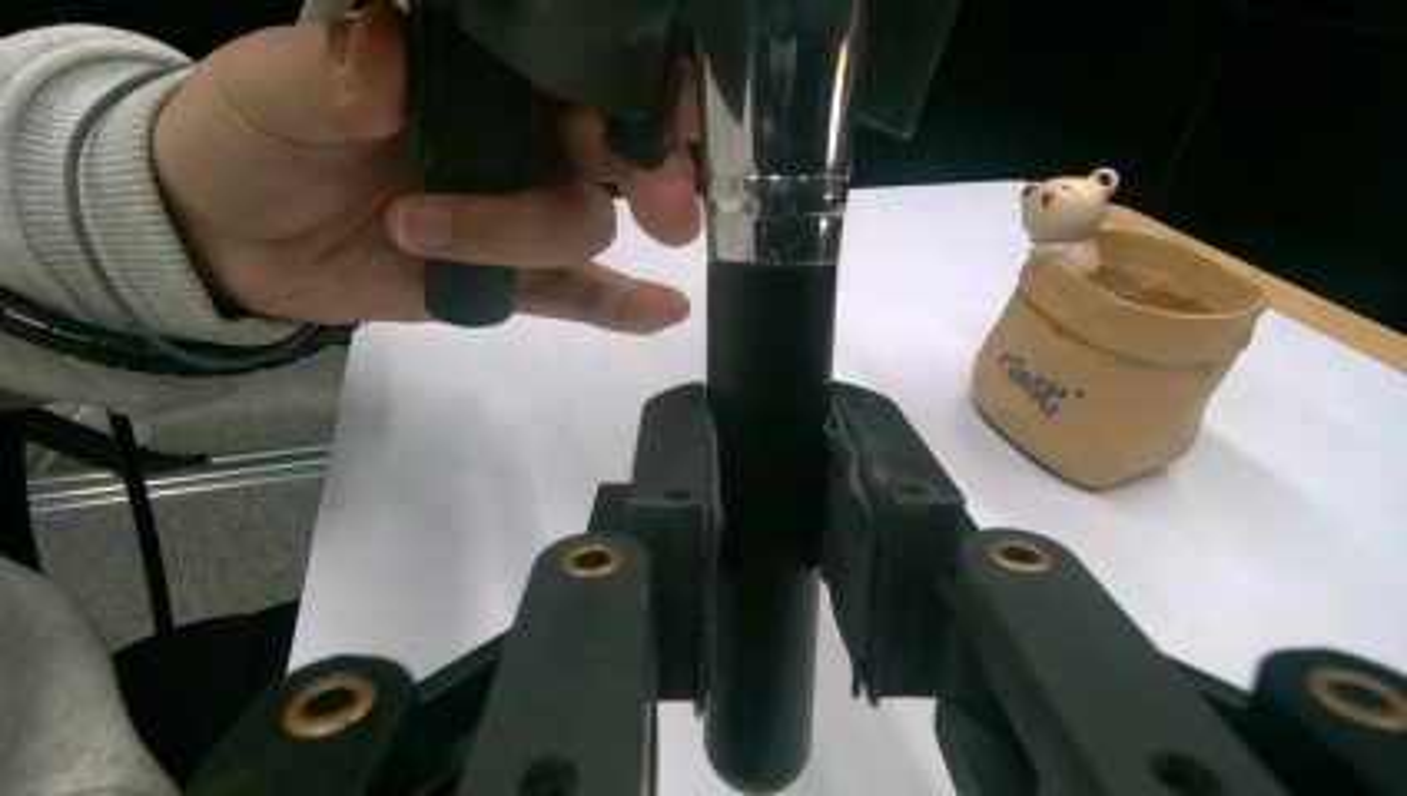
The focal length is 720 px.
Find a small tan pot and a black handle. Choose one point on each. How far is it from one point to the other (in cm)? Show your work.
Small tan pot: pixel (1110, 346), depth ~ 24.4 cm
Black handle: pixel (472, 97), depth ~ 16.7 cm
Gap across the image ~ 19.9 cm
Depth gap = 24.4 - 16.7 = 7.7 cm
Total distance = sqrt(gap across the image**2 + depth gap**2) = sqrt(19.9**2 + 7.7**2) = 21.3 cm
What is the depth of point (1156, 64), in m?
1.189
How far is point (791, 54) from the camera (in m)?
0.073
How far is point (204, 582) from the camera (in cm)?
103.5
